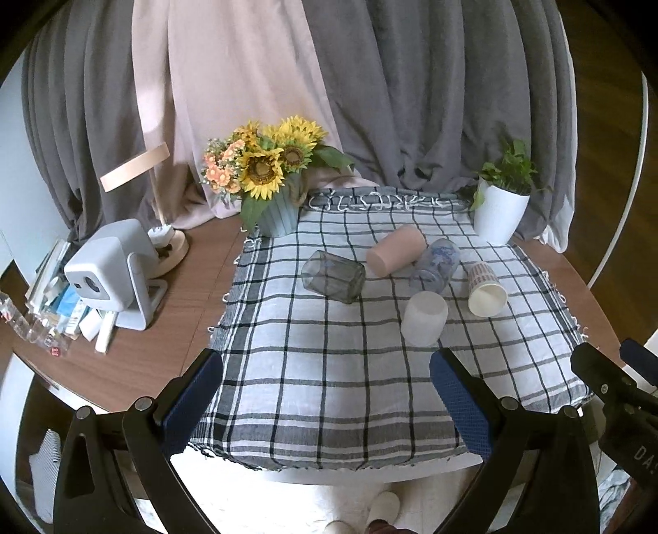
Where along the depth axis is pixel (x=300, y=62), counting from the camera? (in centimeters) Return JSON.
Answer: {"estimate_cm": 42.5}
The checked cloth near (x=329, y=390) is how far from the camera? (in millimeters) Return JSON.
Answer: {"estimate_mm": 321}
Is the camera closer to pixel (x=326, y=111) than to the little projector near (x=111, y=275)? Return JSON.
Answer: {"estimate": false}
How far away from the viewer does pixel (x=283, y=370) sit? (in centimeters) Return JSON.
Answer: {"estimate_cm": 34.7}
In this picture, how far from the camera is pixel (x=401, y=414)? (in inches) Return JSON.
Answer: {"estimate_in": 11.3}
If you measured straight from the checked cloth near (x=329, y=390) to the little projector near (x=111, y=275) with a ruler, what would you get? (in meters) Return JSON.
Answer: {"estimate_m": 0.397}
